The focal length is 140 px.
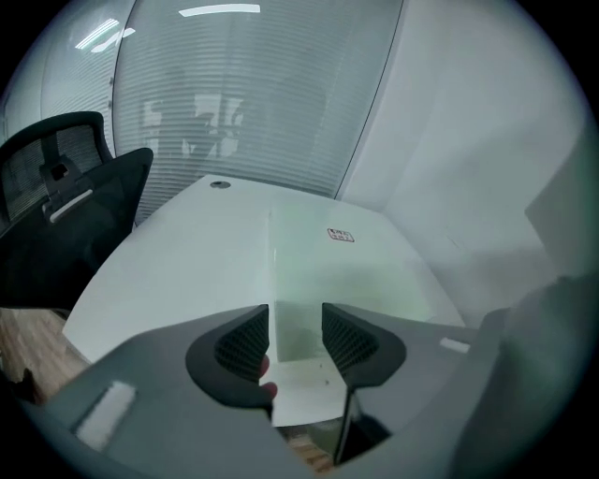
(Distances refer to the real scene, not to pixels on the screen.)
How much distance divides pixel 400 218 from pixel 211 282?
733mm

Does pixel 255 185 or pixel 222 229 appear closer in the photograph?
pixel 222 229

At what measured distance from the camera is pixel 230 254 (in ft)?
0.759

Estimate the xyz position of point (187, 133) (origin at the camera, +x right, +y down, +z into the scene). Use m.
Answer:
(-0.398, -0.376, 0.358)

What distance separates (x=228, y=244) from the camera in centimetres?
24.7

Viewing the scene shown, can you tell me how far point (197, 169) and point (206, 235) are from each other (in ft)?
1.303

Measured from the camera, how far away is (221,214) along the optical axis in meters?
0.308

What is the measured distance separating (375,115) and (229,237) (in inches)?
25.45

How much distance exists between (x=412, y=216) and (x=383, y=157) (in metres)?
0.283

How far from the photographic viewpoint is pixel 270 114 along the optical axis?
38.5 cm

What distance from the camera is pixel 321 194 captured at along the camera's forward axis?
61.3cm

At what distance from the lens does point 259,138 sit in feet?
1.423

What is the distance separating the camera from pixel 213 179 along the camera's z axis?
0.452 meters

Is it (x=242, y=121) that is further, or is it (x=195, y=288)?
(x=242, y=121)

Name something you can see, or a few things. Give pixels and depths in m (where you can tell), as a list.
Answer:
- board [347, 271]
- table [179, 253]: 0.199 m

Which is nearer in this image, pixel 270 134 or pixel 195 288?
pixel 195 288

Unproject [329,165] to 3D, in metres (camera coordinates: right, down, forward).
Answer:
(0.128, -0.298, 0.534)

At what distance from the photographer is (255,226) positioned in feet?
1.012
